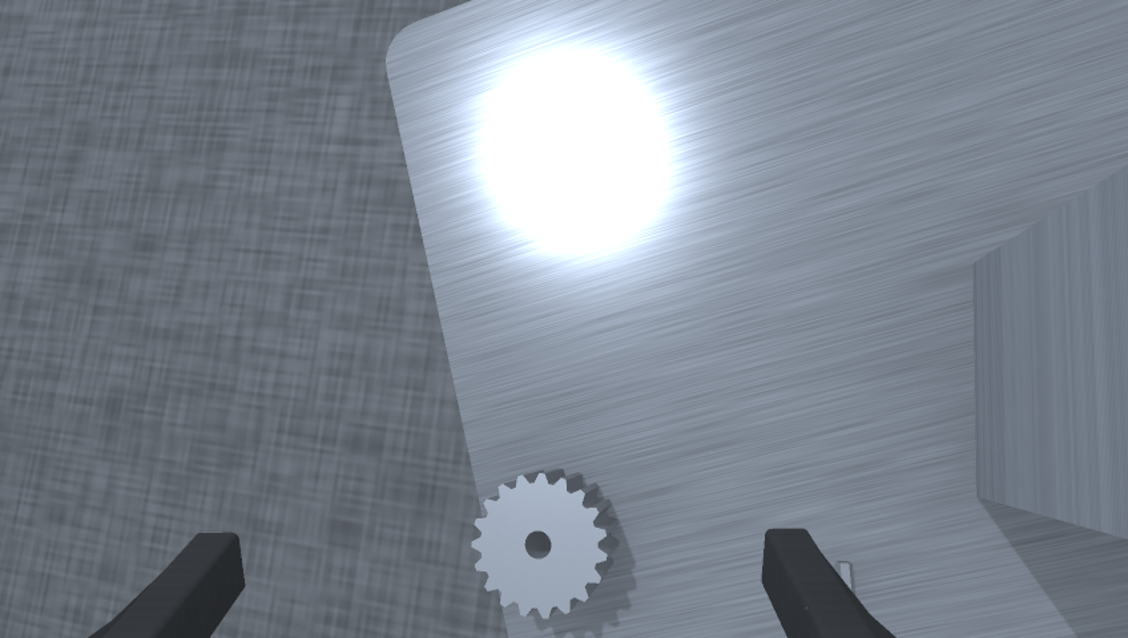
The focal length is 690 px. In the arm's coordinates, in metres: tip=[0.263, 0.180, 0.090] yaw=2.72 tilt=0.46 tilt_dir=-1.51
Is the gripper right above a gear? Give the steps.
Gear: pixel (527, 549)
Spot straight below the gripper: (554, 526)
Error right in the picture ≈ -0.007 m
Error up in the picture ≈ -0.006 m
Picture right, in the arm's axes = (cos(yaw), sin(yaw)) = (cos(2.72), sin(2.72)) = (-0.912, 0.409)
Picture up, in the arm's axes = (-sin(yaw), cos(yaw)) = (-0.409, -0.912)
Move = error right × picture right + error up × picture up = -0.007 × (-0.912, 0.409) + (-0.006) × (-0.409, -0.912) = (0.009, 0.003) m
Goal = tip + move = (0.263, 0.180) + (0.009, 0.003) = (0.272, 0.183) m
Length of the move = √(0.009² + 0.003²) = 0.009 m
Lined up (within 0.02 m)? 0.009 < 0.02, so yes
